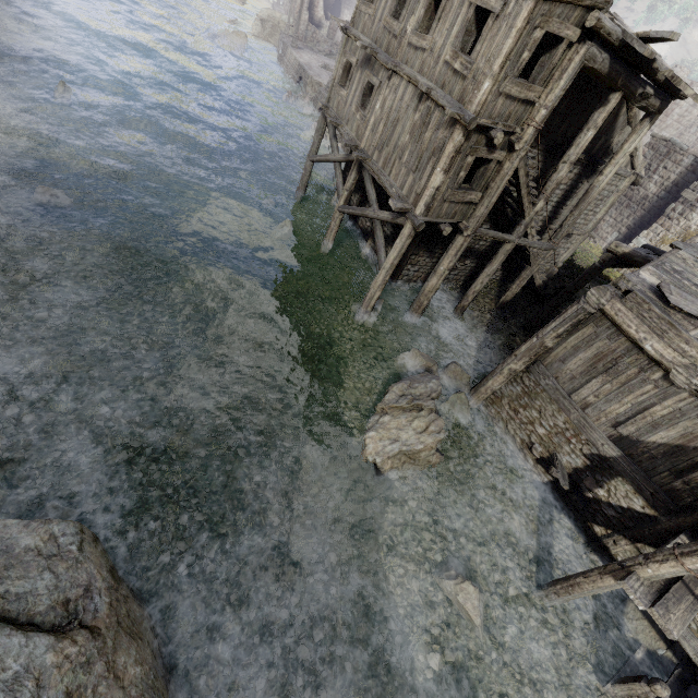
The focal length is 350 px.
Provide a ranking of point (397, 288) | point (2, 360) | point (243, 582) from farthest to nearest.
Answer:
point (397, 288) > point (2, 360) > point (243, 582)

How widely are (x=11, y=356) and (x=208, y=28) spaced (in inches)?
1768

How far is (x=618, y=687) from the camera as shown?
7.15 m

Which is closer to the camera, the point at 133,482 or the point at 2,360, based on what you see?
the point at 133,482

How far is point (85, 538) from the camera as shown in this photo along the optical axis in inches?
230

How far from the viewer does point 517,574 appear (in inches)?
341

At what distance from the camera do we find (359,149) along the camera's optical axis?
13.2 meters

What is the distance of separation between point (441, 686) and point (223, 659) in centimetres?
422

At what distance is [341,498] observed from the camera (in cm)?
873

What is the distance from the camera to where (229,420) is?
920 centimetres

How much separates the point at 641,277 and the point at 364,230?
11776 millimetres

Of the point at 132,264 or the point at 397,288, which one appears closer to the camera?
the point at 132,264

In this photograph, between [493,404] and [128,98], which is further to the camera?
[128,98]

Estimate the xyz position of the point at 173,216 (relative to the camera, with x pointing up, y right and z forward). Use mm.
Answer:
(5547, -7328, 14609)

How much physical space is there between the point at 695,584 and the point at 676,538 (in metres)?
0.89

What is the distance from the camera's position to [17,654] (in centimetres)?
420

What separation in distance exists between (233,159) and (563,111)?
1642cm

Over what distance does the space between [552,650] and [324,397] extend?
26.2 ft

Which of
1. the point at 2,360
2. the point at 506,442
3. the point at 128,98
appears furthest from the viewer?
the point at 128,98

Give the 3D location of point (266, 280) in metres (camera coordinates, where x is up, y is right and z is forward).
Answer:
(2.69, -3.25, 13.78)

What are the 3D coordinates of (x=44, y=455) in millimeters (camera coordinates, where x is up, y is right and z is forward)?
(-2213, -6343, 7262)

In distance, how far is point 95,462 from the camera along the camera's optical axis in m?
7.50

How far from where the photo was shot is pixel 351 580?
7.57 meters
